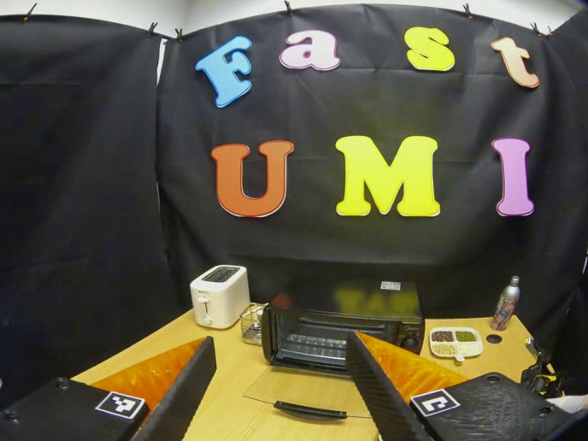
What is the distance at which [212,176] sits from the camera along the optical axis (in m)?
0.93

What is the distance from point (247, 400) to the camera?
0.42 metres

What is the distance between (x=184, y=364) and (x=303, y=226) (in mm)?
758

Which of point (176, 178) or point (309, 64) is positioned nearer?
point (309, 64)

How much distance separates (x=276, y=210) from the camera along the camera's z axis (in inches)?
34.40

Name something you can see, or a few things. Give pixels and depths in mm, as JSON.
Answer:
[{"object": "dark handle", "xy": [308, 409], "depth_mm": 365}]

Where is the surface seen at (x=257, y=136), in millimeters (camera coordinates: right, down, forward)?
(-120, -321, 870)

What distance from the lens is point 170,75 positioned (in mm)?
900

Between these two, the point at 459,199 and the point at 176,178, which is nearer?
the point at 459,199

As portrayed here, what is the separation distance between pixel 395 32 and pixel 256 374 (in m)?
1.22

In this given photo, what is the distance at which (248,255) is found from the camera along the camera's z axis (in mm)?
910

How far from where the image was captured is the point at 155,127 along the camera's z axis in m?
0.90

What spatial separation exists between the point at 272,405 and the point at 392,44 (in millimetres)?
1178

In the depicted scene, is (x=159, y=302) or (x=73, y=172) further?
(x=159, y=302)

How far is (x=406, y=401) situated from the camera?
7.2 centimetres

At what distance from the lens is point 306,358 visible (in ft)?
1.67

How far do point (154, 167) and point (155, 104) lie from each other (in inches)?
11.68

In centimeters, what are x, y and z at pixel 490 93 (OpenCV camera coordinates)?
(65.9, -47.9, 63.4)
